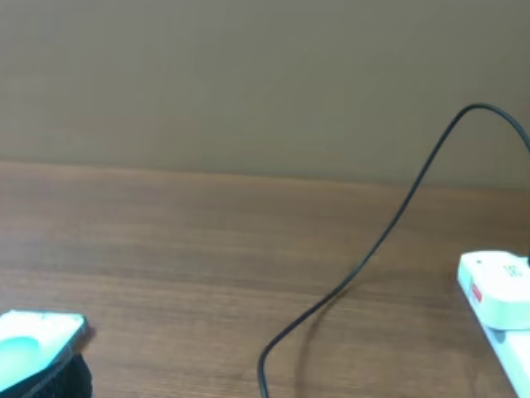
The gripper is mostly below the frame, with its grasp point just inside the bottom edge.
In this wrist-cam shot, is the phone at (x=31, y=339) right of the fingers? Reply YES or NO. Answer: NO
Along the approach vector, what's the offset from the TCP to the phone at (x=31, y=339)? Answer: 212 millimetres
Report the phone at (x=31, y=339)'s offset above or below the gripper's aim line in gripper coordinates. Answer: down 169 millimetres
